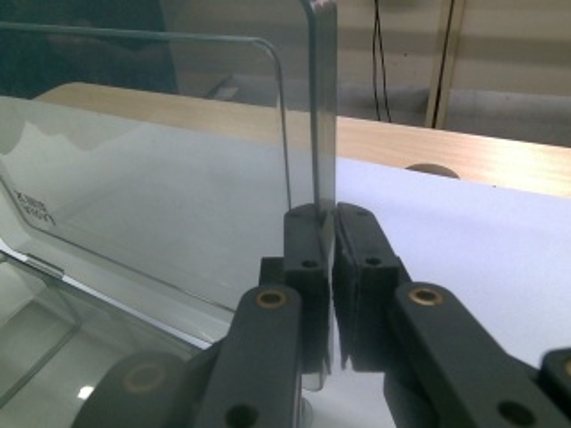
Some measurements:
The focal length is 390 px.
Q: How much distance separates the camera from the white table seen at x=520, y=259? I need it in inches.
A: The white table seen at x=520, y=259 sits about 8.7 in away.
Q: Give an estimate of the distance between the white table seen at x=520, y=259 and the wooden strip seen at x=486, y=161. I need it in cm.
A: 13.7 cm or so.
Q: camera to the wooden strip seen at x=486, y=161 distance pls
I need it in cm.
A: Looks like 33.2 cm.
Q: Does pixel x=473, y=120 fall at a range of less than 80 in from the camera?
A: Yes
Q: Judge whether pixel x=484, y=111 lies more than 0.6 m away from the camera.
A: Yes
